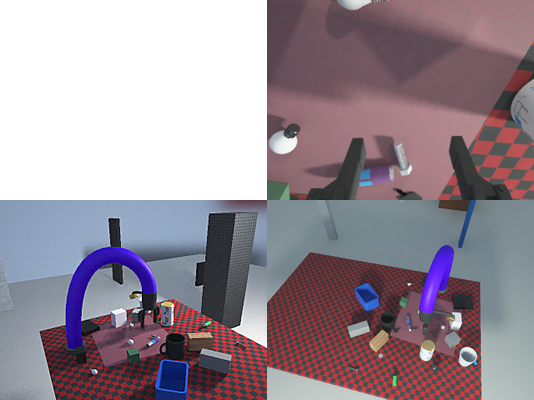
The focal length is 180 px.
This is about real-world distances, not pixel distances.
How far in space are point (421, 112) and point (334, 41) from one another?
10.7 cm

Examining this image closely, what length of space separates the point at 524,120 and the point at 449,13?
0.382 ft

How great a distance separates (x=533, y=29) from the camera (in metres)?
0.15

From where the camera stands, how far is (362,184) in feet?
0.74

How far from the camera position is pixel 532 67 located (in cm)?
16.7

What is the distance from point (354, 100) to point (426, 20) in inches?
3.99

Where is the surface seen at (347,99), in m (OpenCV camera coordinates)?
(-0.054, -0.001, 0.186)

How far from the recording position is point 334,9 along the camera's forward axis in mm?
144

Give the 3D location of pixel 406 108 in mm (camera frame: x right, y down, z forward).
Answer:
(6, 9, 192)

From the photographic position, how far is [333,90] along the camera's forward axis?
18.2cm

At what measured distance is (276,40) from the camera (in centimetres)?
15.7

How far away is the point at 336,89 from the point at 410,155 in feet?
0.40

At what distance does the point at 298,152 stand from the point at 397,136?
0.406 feet

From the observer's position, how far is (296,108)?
19.3cm

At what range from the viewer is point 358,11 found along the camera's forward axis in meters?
0.14

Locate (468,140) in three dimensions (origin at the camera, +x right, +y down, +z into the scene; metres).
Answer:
(0.082, 0.050, 0.216)

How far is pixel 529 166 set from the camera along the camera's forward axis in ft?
0.79
